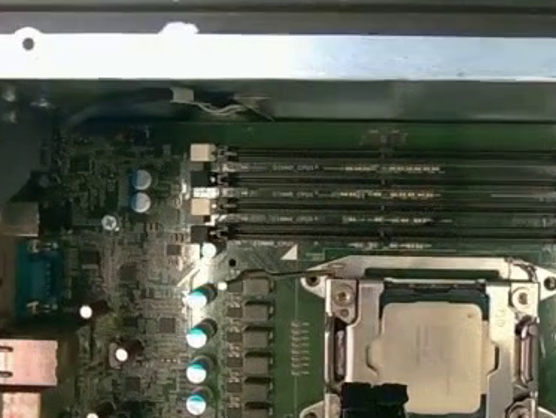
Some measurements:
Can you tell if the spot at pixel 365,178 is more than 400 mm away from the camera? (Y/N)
N.

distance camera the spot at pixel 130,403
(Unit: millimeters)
From the lens, the spot at pixel 130,403 is about 248 mm away.

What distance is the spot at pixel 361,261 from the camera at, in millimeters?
In camera coordinates, the spot at pixel 361,261 has a depth of 233 mm.

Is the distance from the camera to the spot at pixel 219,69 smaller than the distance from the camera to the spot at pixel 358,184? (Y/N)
Y.

